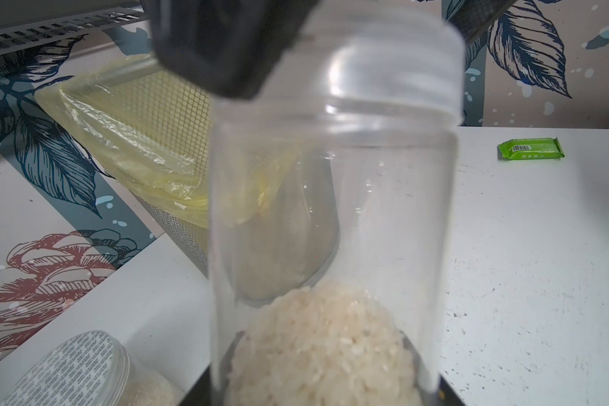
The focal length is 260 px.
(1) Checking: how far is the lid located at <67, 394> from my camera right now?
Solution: 177 mm
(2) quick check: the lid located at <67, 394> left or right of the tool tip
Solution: left
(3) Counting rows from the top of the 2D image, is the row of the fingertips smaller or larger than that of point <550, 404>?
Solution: smaller
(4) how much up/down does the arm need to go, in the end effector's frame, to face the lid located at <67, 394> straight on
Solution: 108 mm down
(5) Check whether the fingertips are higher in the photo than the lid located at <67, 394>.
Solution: yes
